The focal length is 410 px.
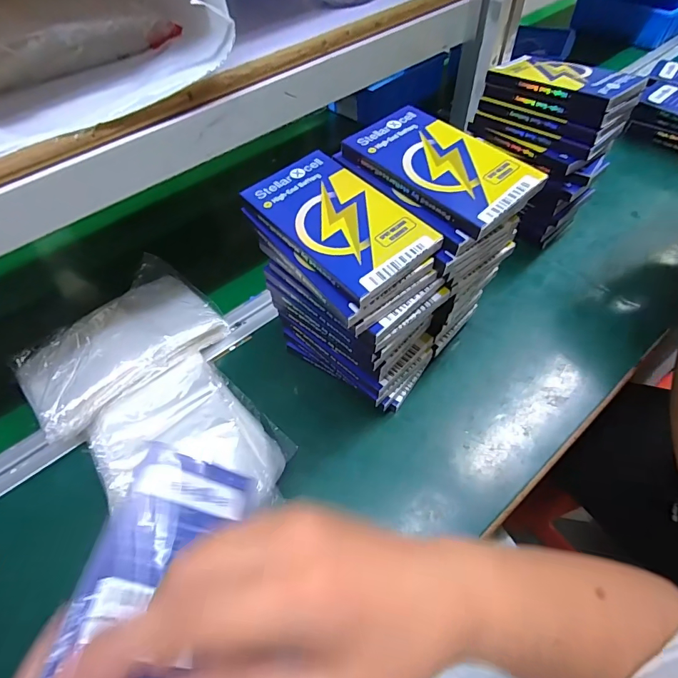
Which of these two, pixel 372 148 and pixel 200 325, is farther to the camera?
pixel 200 325

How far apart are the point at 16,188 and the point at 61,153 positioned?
0.121 feet

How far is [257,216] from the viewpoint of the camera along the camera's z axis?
308mm

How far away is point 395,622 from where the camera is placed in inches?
5.78

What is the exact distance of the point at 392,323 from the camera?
11.65 inches

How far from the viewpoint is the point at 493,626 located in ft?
0.587

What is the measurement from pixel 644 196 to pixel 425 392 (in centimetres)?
44.0

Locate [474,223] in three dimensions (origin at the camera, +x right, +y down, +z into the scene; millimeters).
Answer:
(89, -76, 271)

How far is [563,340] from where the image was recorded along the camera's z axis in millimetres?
432

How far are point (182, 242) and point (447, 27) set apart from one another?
0.442 metres

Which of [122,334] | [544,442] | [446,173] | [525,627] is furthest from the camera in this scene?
[122,334]

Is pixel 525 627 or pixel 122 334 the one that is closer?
pixel 525 627

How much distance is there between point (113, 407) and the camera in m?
0.386

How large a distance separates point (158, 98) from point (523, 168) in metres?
0.267

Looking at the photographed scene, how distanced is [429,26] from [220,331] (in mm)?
389

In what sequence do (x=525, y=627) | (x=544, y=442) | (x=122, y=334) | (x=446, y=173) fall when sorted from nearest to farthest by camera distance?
(x=525, y=627) < (x=446, y=173) < (x=544, y=442) < (x=122, y=334)

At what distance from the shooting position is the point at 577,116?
15.94 inches

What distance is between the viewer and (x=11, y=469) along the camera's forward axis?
389 mm

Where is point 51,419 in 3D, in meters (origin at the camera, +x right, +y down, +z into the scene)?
(-0.247, 0.069, 0.354)

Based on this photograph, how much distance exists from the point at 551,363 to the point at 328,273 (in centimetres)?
27.4

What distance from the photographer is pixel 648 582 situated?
0.245 metres

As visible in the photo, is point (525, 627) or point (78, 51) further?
point (78, 51)

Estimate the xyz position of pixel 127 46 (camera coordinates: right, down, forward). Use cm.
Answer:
(-17.5, -24.2, 34.1)
